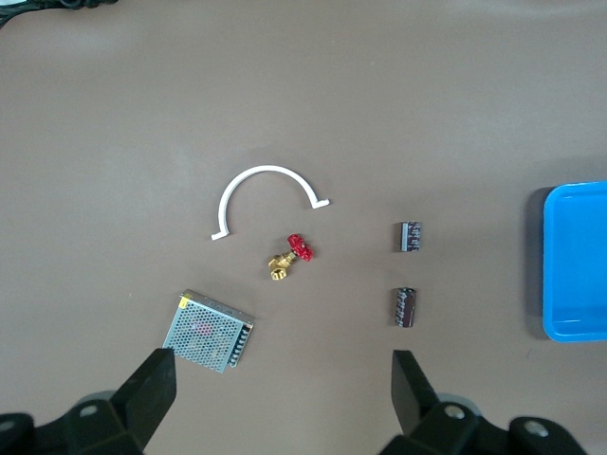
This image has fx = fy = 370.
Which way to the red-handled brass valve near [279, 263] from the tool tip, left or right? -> left
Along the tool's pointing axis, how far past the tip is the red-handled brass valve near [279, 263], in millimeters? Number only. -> 433
